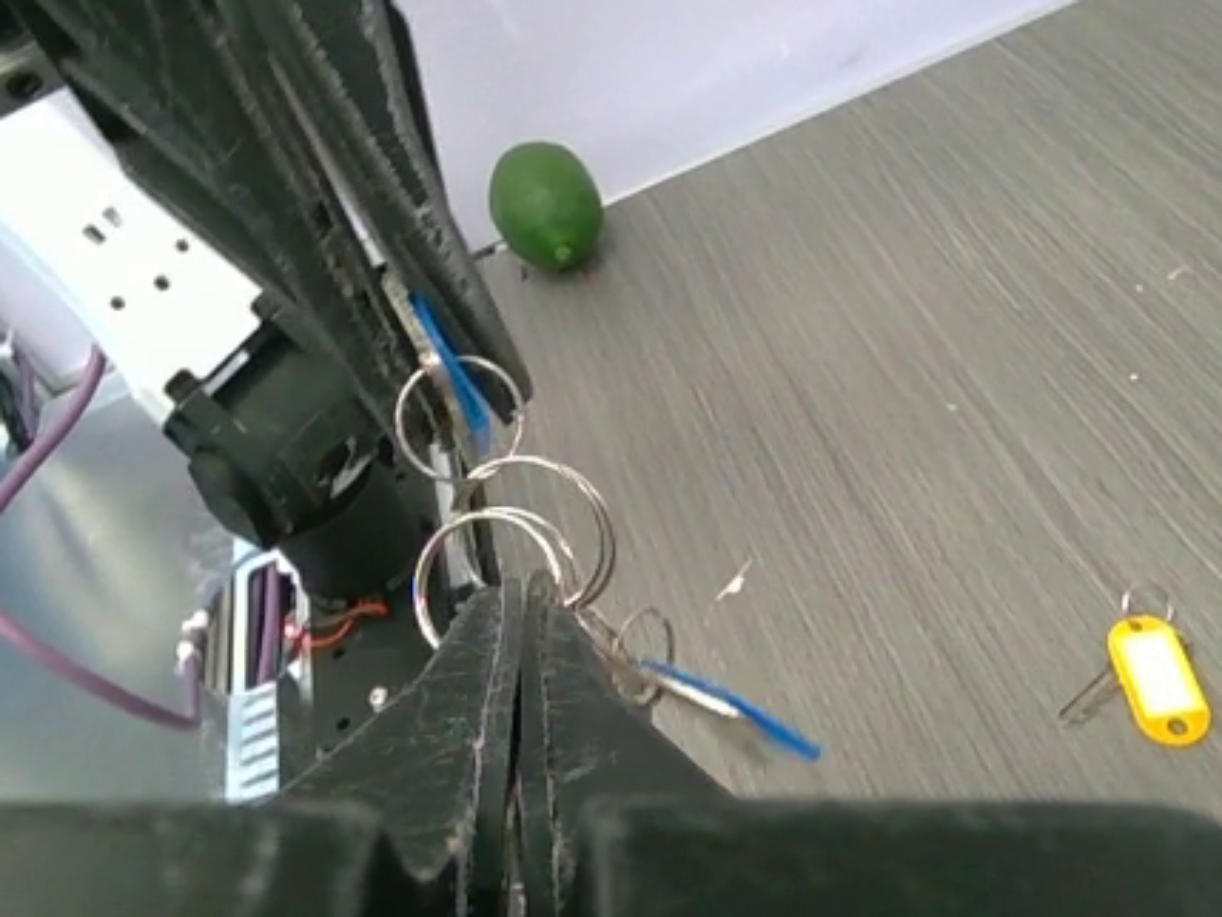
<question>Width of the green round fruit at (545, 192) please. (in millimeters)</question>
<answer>64</answer>
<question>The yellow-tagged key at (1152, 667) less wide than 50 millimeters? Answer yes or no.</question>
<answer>Yes.</answer>
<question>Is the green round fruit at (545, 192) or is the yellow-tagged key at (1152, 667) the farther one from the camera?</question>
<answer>green round fruit</answer>
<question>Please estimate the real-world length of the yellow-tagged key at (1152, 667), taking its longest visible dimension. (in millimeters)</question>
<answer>47</answer>
